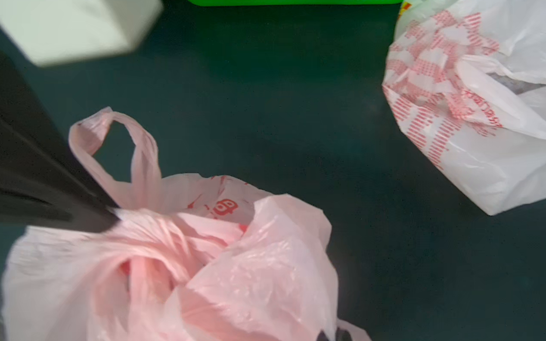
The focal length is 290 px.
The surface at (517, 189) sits 23.1 cm from the camera.
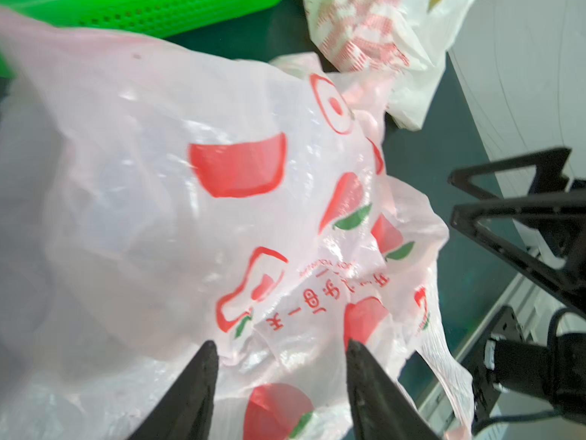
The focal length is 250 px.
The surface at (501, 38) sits 49.1 cm from the camera.
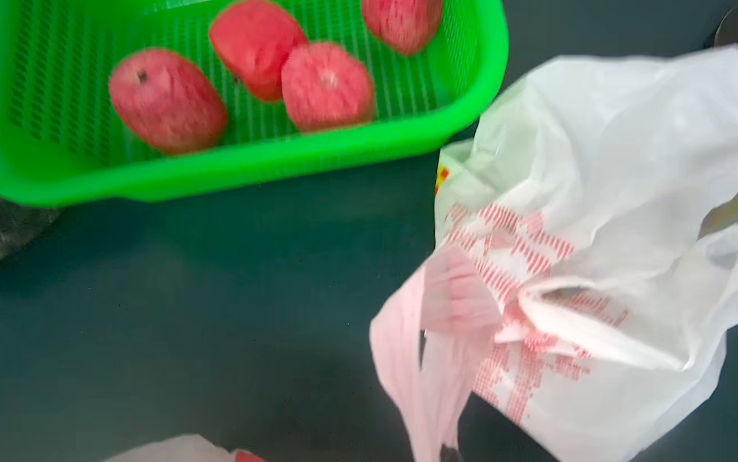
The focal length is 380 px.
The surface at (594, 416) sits 21.8 cm from the camera.
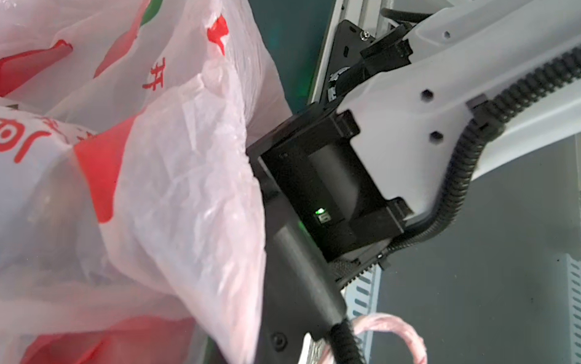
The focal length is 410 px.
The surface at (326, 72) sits 49.0 cm from the camera.
